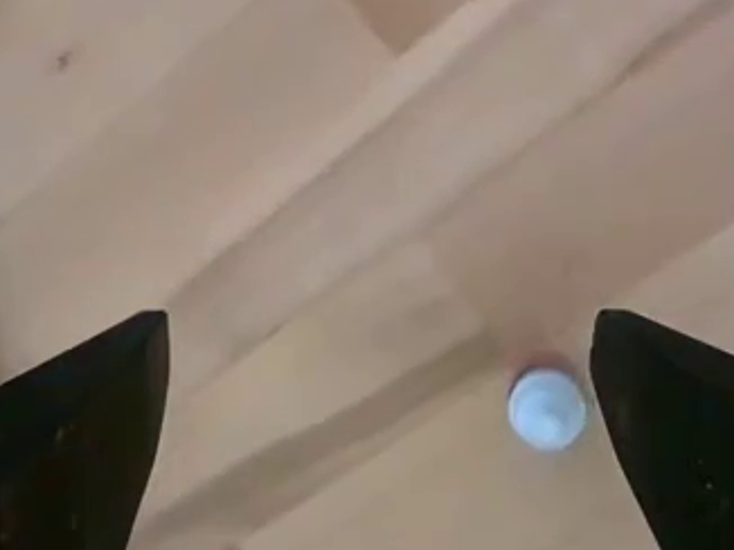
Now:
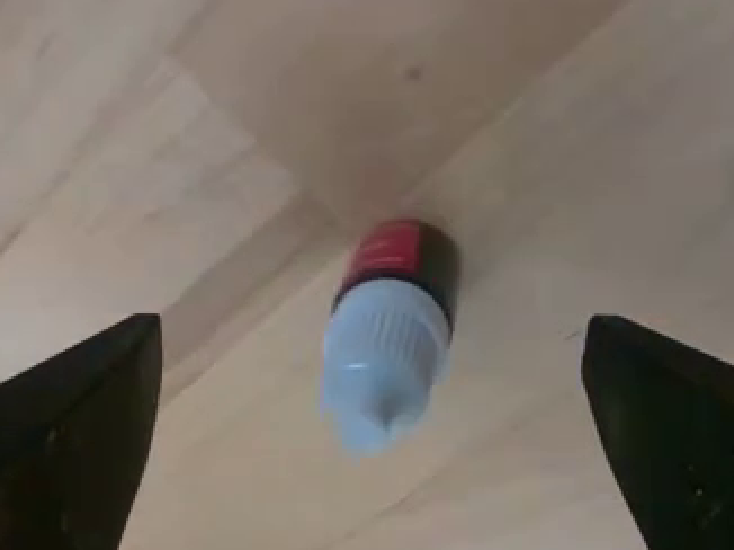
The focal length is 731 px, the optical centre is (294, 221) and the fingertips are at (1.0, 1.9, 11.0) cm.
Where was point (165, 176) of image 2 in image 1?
[391, 306]
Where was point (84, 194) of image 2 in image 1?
[332, 310]
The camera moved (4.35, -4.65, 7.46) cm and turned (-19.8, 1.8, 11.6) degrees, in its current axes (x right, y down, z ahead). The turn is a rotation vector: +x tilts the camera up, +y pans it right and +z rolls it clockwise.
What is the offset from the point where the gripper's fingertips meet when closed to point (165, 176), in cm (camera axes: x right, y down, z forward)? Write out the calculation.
In image 1: (391, 306)
Lens distortion: small
Without the rotation = (391, 306) rotated by (19.8, -1.8, -11.6) degrees = (359, 32)
Shift in x = 359 - 165 = 194 px
Pixels from centre = 359 - 294 = 65 px
Depth = (focal length * move right - pixels from centre * move ahead) / shift = (731 * 4.35 - 65 * 7.46) / 194 = (3179.85 - 484.9) / 194 = 2694.95 / 194 = 13.9 cm
Right of the camera = (x - centre x) * depth / focal length = (165 - 294) * 13.9 / 731 = -2.5 cm
Down from the camera = (y - centre y) * depth / focal length = (176 - 221) * 13.9 / 731 = -0.9 cm
Offset = (right, down, depth) - fingertips = (-2.5, -0.9, 13.9) - (1.0, 1.9, 11.0) = (-3.5, -2.8, 2.9) cm
Would the fingertips close on that exact spot? no
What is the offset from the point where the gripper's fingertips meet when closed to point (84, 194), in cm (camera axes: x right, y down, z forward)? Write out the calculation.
In image 1: (332, 310)
Lens distortion: small
Without the rotation = (332, 310) rotated by (19.8, -1.8, -11.6) degrees = (301, 49)
Shift in x = 301 - 84 = 217 px
Pixels from centre = 301 - 294 = 7 px
Depth = (focal length * move right - pixels from centre * move ahead) / shift = (731 * 4.35 - 7 * 7.46) / 217 = (3179.85 - 52.22) / 217 = 3127.63 / 217 = 14.4 cm
Right of the camera = (x - centre x) * depth / focal length = (84 - 294) * 14.4 / 731 = -4.1 cm
Down from the camera = (y - centre y) * depth / focal length = (194 - 221) * 14.4 / 731 = -0.5 cm
Offset = (right, down, depth) - fingertips = (-4.1, -0.5, 14.4) - (1.0, 1.9, 11.0) = (-5.1, -2.4, 3.4) cm
Would the fingertips close on that exact spot? no
